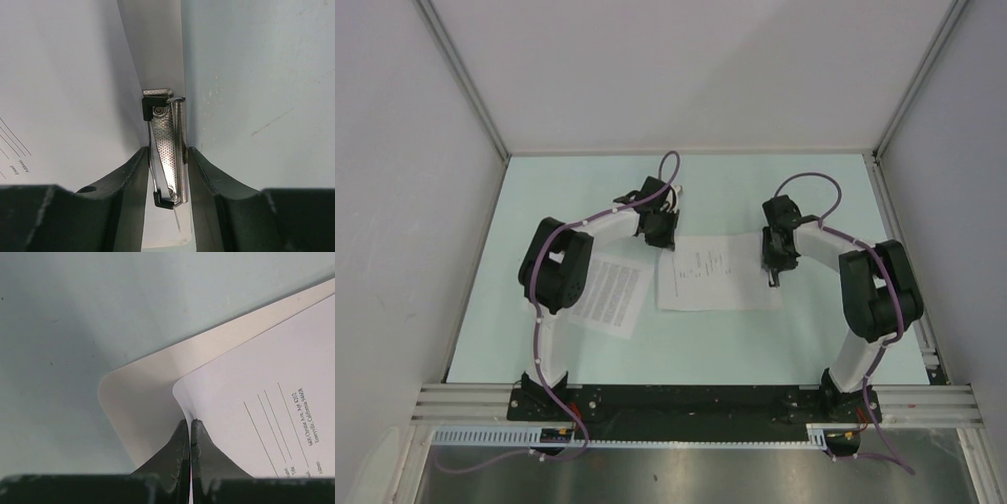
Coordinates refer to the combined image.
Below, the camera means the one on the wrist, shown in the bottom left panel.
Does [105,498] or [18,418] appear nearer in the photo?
[105,498]

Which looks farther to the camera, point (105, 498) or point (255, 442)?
point (255, 442)

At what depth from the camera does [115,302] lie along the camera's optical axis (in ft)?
0.41

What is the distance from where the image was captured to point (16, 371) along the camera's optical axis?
0.13 meters

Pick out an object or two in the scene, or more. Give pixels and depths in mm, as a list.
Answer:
- white folder (143,386): 137 mm

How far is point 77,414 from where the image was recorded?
0.14 meters

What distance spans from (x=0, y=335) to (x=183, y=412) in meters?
0.09

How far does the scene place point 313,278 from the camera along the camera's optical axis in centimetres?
13.4

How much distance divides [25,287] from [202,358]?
0.08 metres

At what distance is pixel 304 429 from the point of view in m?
0.16

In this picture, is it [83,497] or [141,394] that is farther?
[141,394]

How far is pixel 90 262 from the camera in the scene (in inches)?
4.64

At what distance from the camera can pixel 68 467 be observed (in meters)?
0.14

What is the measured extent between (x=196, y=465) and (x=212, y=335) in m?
0.07

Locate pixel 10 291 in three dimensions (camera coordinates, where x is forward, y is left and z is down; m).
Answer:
(0.117, 0.061, -0.033)

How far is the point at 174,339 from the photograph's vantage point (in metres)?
0.13

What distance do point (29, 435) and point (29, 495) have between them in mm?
114

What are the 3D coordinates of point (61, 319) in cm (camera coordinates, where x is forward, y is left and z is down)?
(12.3, 4.4, -2.4)
